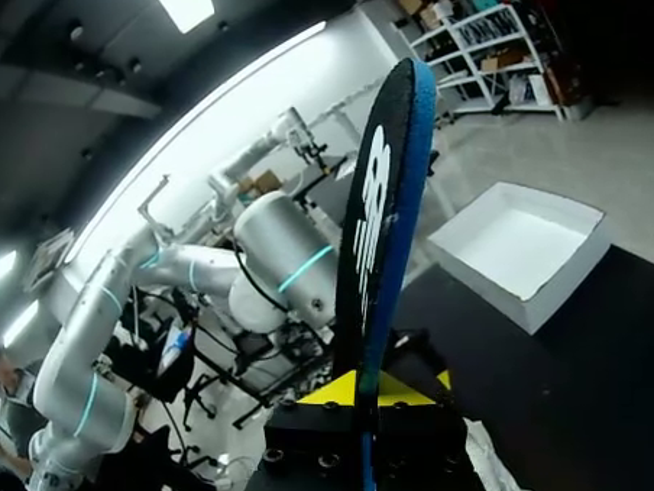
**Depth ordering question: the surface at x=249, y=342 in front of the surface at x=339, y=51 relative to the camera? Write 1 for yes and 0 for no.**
1

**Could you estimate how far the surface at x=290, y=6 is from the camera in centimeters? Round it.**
369

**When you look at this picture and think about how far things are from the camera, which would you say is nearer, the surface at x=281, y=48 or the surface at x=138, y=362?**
surface at x=138, y=362

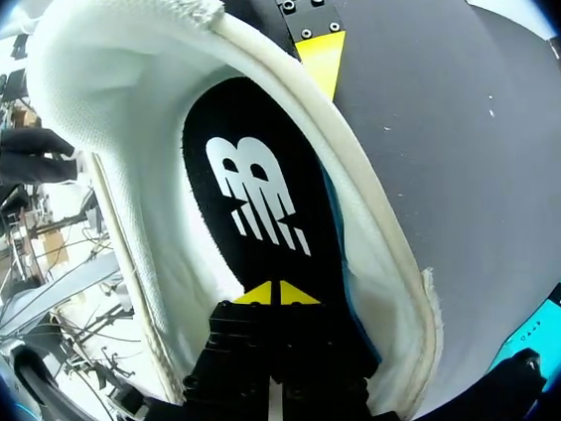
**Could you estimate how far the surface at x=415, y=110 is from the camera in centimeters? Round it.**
10

